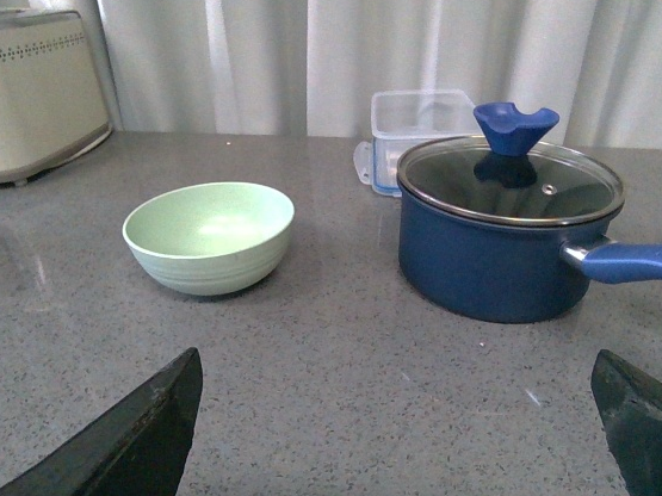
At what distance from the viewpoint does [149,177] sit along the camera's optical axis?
61.5cm

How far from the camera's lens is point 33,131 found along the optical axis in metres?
0.592

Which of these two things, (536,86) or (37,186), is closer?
(37,186)

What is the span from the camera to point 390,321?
1.138 feet

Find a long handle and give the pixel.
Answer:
[659,266]

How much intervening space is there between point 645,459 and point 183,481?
0.730 ft

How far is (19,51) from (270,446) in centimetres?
56.2

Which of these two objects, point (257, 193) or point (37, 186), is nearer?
point (257, 193)

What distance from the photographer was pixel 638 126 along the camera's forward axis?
2.245 ft

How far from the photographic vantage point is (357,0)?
0.645m

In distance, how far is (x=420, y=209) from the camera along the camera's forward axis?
33.5 cm

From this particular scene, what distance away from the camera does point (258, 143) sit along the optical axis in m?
0.726

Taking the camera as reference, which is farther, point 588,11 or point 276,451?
point 588,11

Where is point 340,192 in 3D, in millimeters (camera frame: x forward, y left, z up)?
(558, -12, 65)

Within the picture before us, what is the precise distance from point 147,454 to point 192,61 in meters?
0.748

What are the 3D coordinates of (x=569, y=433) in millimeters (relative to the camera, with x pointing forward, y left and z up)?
(258, -134, -104)

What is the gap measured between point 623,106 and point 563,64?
123mm

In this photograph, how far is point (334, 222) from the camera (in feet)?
1.606

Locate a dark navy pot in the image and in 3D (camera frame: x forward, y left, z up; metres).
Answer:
(511, 235), at (0.297, -0.114, 0.008)
